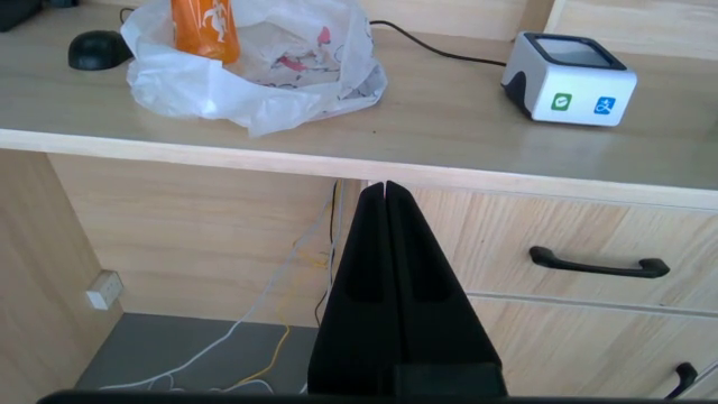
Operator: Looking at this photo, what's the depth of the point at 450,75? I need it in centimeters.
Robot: Roughly 43.5 centimeters.
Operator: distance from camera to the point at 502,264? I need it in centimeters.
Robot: Estimated at 36.3 centimeters.
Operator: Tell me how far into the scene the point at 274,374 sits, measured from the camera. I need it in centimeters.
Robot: That's 108.0 centimeters.
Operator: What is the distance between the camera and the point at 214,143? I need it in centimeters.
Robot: Maybe 31.0 centimeters.
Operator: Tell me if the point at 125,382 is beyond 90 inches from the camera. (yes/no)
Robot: no
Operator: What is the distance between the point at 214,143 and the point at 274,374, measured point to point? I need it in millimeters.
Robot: Just about 934 millimeters.
